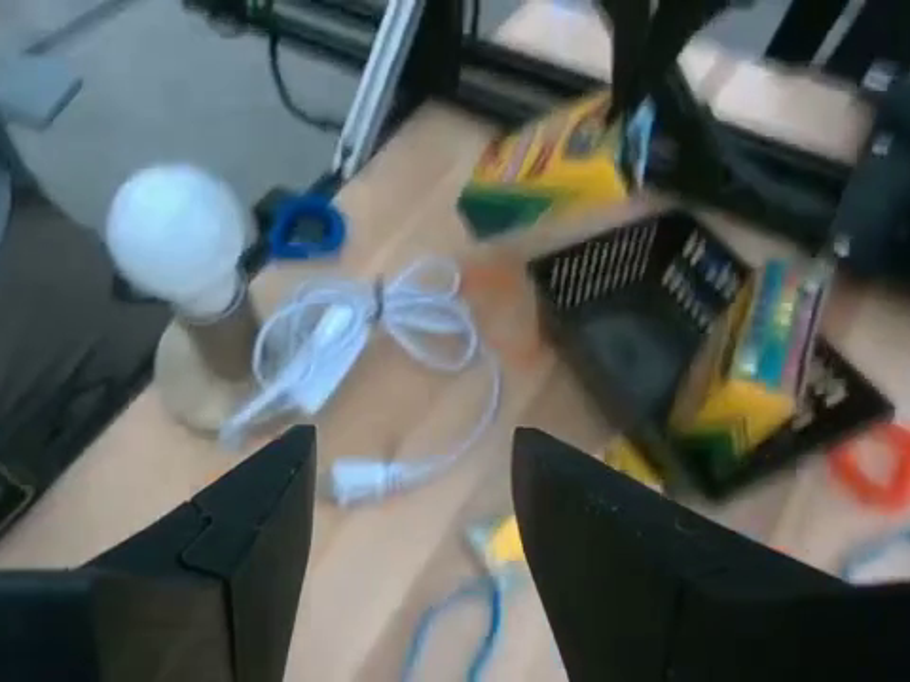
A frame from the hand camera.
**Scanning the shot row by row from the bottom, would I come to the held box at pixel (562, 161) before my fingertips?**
no

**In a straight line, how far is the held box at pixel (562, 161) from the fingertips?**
approx 25.9 cm

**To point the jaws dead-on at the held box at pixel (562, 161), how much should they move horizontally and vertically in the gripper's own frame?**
9.2 cm to the right / 3.3 cm up

